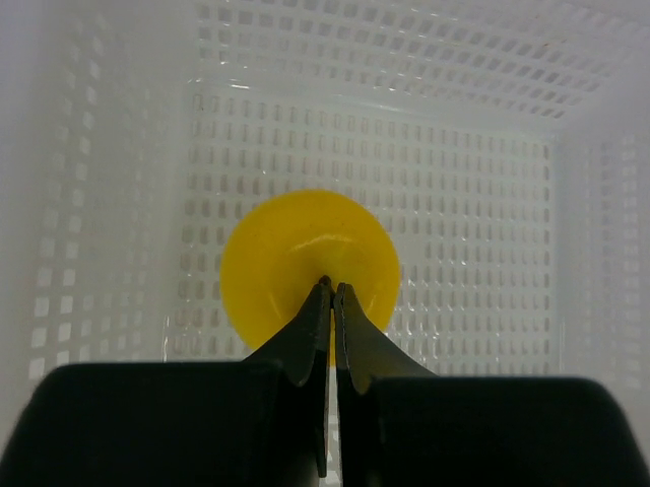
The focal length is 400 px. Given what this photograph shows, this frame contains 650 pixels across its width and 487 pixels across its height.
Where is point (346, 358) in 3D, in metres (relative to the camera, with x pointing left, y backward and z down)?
(-0.003, -0.080, 0.023)

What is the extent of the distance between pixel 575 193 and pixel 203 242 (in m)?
0.258

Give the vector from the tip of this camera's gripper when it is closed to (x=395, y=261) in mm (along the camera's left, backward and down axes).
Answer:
(-27, -20, -12)

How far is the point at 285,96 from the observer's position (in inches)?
9.69

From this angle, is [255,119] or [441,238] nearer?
[255,119]

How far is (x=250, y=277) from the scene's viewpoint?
151mm

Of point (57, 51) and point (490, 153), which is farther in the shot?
point (490, 153)

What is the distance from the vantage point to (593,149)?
27.4cm

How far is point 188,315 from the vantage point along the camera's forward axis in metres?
0.223

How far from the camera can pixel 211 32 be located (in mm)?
214

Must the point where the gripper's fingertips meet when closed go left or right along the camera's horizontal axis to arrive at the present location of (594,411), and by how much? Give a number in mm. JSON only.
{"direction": "right", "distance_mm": 20}

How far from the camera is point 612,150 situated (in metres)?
0.265

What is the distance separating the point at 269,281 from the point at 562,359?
23.7 cm

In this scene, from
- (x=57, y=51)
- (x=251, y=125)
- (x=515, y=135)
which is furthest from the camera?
(x=515, y=135)

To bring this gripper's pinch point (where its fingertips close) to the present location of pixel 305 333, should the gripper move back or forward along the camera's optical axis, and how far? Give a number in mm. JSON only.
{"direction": "back", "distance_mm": 53}

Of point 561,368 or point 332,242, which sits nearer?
point 332,242

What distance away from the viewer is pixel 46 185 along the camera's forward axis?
5.43 inches

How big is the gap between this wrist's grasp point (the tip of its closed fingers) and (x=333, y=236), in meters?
0.024

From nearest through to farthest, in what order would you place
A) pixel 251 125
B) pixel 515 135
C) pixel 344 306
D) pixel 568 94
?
1. pixel 344 306
2. pixel 251 125
3. pixel 568 94
4. pixel 515 135

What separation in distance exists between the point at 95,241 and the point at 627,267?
30.6 cm

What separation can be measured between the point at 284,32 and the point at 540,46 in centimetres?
14.5

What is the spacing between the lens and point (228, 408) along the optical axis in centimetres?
3.2

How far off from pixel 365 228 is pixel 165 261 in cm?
12.1

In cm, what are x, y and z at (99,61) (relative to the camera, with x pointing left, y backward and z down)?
(9.7, -16.5, -7.7)

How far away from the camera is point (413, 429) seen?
0.031 m

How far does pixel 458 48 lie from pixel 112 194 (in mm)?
201

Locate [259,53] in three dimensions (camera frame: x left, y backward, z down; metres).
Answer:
(0.041, -0.228, -0.111)
